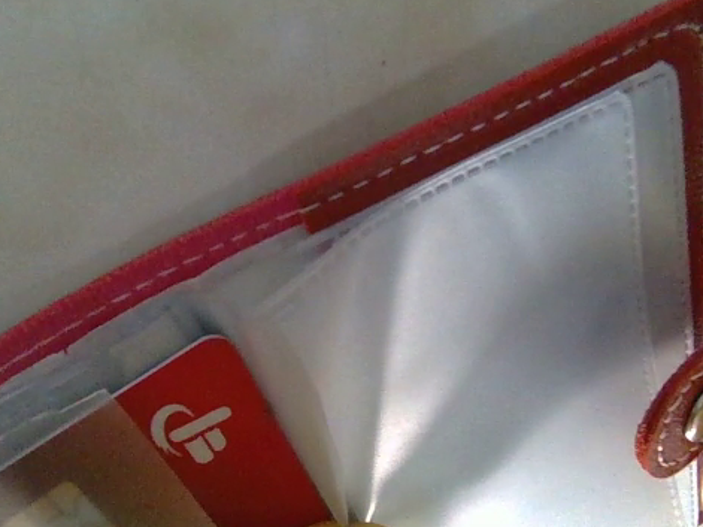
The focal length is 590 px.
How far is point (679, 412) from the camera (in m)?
0.083
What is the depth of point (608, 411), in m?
0.105
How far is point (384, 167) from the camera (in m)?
0.070
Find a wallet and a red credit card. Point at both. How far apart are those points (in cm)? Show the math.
Wallet: at (502, 326), depth ~ 8.7 cm
Red credit card: at (199, 406), depth ~ 7.5 cm
Difference in the image plane ~ 4.3 cm
Depth difference = 8.7 - 7.5 = 1.2 cm
Straight-line distance = sqrt(difference in the image plane**2 + depth difference**2) = sqrt(4.3**2 + 1.2**2) = 4.5 cm
